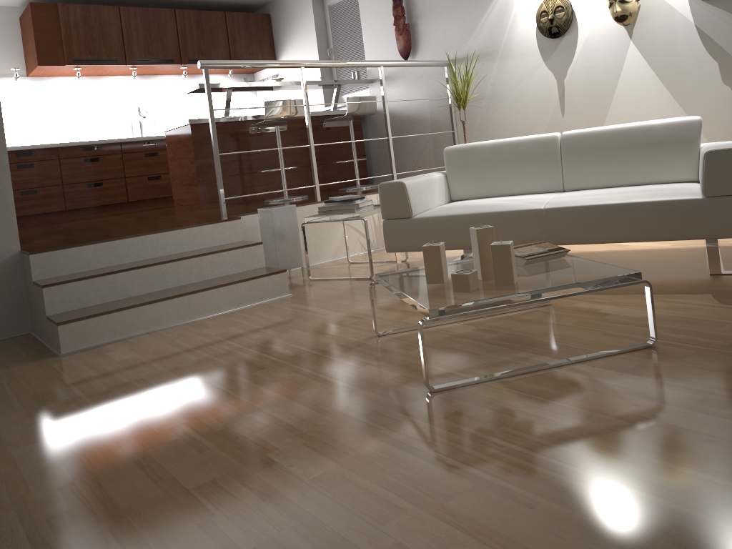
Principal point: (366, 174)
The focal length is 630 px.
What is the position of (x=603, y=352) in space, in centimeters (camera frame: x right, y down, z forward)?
(76, 57, 201)

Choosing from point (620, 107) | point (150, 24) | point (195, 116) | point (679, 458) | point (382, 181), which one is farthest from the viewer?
point (195, 116)

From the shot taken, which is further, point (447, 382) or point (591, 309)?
point (591, 309)

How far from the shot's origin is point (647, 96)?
415 cm

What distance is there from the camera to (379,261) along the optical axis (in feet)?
14.2

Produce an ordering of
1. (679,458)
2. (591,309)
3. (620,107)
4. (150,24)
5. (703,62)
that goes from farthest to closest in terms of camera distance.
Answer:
(150,24) > (620,107) > (703,62) > (591,309) > (679,458)

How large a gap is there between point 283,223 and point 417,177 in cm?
100

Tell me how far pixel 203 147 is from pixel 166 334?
2689 mm

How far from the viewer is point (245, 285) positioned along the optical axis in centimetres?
341

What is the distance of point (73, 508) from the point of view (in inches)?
56.8

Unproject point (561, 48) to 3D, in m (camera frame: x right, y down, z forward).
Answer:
(1.44, -0.93, 4.62)

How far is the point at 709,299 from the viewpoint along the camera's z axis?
2.49 m

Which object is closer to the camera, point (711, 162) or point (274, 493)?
point (274, 493)

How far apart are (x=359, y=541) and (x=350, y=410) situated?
63 cm

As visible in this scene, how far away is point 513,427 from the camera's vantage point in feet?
5.19

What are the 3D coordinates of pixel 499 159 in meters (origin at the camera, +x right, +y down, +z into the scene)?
(0.81, -0.09, 3.78)

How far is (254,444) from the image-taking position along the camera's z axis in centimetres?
167

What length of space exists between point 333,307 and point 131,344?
3.16 ft

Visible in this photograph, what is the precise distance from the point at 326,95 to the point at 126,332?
4.52 meters

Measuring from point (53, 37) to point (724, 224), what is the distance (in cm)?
616

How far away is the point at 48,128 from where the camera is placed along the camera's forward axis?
6819 millimetres

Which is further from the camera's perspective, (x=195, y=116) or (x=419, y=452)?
(x=195, y=116)

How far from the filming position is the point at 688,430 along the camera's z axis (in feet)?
4.78
